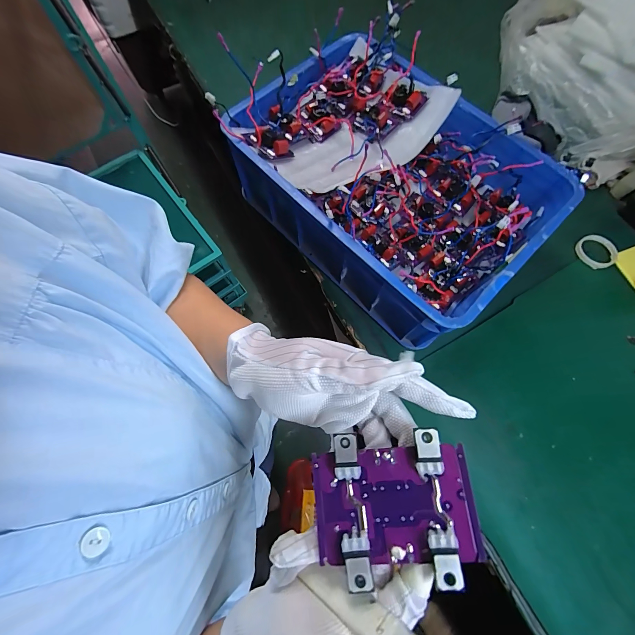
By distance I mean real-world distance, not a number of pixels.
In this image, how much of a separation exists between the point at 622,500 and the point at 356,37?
43.07 inches

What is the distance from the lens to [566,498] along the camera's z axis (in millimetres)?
589

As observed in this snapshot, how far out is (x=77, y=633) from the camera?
5.60 inches

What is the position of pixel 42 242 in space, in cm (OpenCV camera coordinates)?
(-16.1, -4.4, 18.2)

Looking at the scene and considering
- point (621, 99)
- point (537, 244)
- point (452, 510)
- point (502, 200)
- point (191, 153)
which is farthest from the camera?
point (191, 153)

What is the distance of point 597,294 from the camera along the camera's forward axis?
2.403 ft

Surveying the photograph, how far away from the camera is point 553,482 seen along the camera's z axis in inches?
23.73

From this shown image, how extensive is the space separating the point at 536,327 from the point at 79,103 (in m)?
1.299

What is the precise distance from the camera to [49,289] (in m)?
0.173

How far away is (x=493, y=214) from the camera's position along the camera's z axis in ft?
2.066

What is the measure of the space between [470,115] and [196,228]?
82.6 cm

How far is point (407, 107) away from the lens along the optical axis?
66.4 centimetres

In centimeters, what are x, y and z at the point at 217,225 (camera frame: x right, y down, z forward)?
(-50.3, -46.6, 156.6)

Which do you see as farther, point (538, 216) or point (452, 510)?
point (538, 216)

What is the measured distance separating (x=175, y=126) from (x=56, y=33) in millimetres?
1051

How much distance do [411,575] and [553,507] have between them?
59.3 centimetres

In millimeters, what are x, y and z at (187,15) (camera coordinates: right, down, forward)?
(-428, -991, 1020)

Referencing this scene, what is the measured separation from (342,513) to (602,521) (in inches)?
26.78

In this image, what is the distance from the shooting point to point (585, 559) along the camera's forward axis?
1.831 ft

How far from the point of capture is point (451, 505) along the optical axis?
0.630ft

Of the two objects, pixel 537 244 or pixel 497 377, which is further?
pixel 497 377

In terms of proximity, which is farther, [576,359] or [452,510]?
[576,359]

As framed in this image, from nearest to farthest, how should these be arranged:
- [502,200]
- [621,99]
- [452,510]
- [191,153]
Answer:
[452,510]
[502,200]
[621,99]
[191,153]
